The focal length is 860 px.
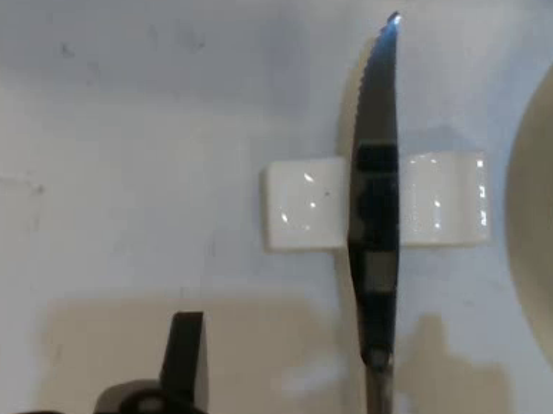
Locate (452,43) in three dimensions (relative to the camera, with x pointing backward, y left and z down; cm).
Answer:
(-31.2, -6.3, -5.9)

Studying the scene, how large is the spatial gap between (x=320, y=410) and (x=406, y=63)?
0.128 m

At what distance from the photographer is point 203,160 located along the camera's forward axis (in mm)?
318

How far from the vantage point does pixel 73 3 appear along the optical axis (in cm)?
32.7

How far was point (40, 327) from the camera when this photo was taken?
0.320m

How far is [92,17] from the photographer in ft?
1.068

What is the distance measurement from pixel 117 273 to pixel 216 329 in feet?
0.138

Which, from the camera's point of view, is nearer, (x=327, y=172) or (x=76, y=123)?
(x=327, y=172)

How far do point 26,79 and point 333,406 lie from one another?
0.167m

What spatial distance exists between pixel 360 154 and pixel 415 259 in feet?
0.149

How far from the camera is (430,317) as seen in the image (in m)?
0.307

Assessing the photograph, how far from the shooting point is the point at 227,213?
316 millimetres

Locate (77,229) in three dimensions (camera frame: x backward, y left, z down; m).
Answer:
(-0.321, 0.074, 0.008)

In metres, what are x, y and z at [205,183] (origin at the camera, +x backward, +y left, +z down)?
(-0.317, 0.026, -0.009)

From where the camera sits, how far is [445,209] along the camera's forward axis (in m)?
0.293

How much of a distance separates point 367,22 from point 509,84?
55 mm

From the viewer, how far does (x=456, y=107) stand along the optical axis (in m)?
0.310

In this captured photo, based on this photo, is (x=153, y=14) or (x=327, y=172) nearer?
(x=327, y=172)

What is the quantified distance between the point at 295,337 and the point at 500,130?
10.3 cm

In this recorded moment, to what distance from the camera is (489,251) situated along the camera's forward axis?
1.004 ft
